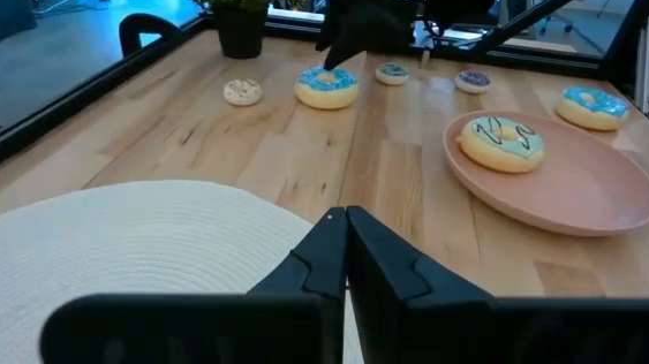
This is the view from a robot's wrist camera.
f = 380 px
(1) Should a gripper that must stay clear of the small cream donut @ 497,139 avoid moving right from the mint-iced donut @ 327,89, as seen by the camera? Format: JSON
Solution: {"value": "yes"}
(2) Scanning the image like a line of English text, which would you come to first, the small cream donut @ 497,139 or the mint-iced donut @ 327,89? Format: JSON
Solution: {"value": "the mint-iced donut"}
